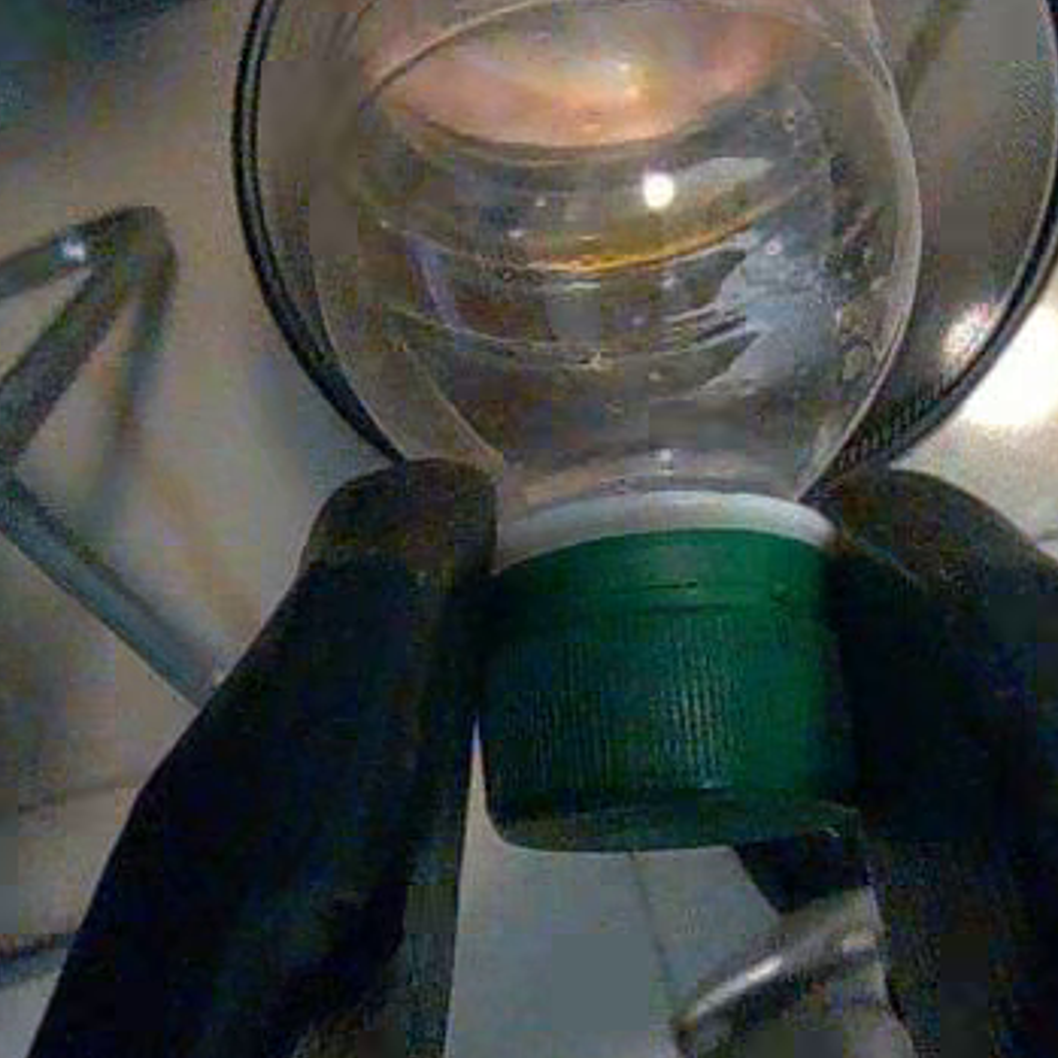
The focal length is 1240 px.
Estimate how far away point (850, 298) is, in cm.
11.3
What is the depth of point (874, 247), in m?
0.113
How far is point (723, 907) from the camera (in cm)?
59.7
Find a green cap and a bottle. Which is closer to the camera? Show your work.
Green cap: at (662, 686), depth ≈ 8.0 cm
Bottle: at (616, 219), depth ≈ 11.3 cm
Compare the depths: 8.0 < 11.3
Answer: green cap
